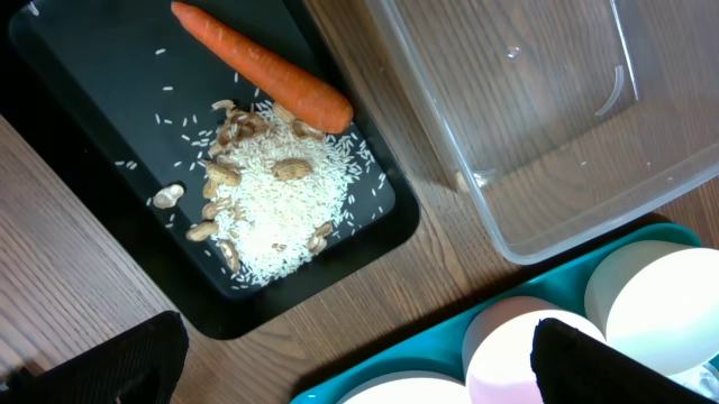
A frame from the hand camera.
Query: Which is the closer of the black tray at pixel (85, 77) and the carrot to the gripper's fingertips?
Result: The carrot
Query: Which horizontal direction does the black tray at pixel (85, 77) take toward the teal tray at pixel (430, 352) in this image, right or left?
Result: Right
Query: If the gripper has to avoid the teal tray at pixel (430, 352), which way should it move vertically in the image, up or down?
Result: Up
